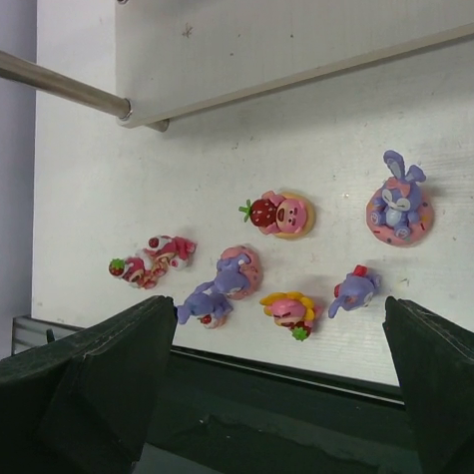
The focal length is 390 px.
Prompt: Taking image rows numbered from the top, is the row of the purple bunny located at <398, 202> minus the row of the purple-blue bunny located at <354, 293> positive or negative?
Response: negative

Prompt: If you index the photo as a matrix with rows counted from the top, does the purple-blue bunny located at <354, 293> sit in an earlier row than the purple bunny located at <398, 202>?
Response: no

